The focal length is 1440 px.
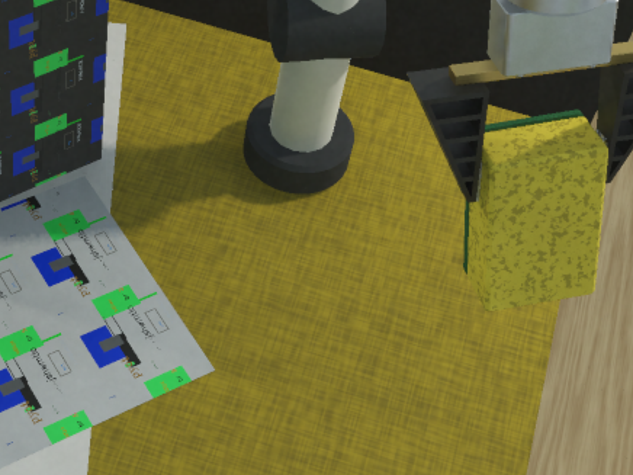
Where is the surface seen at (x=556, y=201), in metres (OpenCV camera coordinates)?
(0.116, -0.018, 0.711)

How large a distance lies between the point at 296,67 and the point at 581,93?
38.0 cm

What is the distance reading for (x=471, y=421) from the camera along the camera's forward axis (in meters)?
1.082

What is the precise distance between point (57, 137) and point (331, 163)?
222 millimetres

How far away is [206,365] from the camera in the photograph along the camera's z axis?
107.5 centimetres

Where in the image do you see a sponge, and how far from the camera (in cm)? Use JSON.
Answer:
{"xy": [536, 211], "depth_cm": 71.2}

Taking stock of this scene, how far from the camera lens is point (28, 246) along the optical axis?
111.6cm

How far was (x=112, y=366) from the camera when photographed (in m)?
1.062

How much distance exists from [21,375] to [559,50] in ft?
1.749

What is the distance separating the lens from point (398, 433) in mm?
1066

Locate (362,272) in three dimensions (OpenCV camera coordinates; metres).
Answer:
(0.036, 0.028, 1.151)

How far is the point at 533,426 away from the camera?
1.088m

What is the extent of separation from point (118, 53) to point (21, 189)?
17.9 centimetres

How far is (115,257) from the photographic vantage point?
1.122m

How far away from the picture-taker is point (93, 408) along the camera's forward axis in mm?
1038
